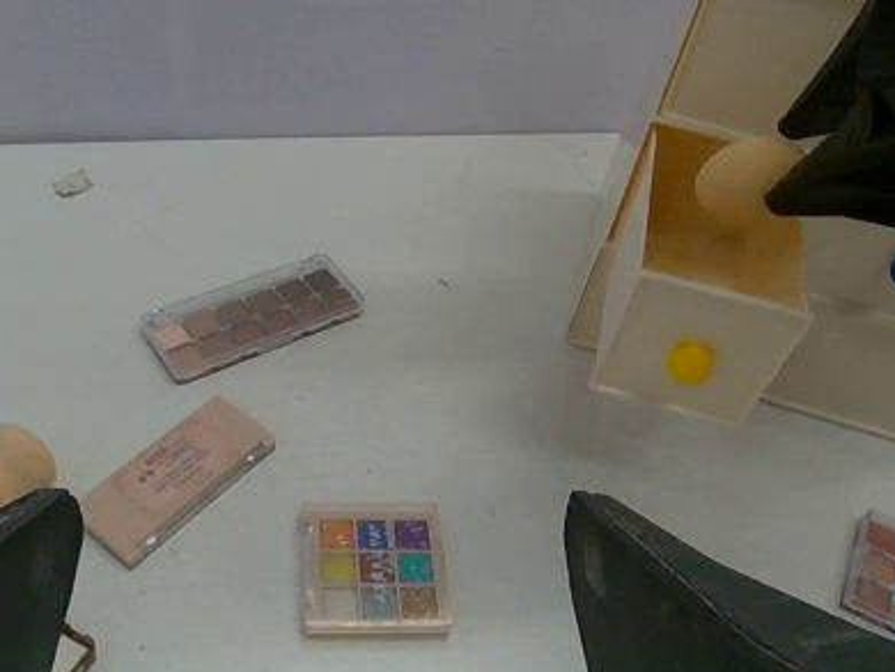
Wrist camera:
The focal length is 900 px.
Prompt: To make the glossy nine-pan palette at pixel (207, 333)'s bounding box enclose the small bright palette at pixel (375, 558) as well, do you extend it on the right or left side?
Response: Right

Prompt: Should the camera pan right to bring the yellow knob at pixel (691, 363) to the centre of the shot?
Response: Yes

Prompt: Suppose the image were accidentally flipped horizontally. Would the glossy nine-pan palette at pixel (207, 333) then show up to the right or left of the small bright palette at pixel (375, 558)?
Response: Right

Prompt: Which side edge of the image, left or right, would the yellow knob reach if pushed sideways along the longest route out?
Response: Left

